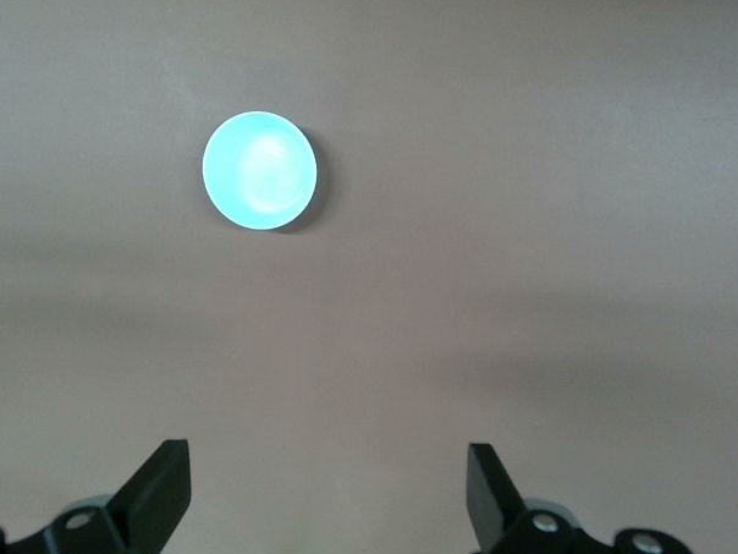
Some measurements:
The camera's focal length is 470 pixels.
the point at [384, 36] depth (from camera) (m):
0.496
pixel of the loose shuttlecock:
not found
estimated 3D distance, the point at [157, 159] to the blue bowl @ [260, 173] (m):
0.122
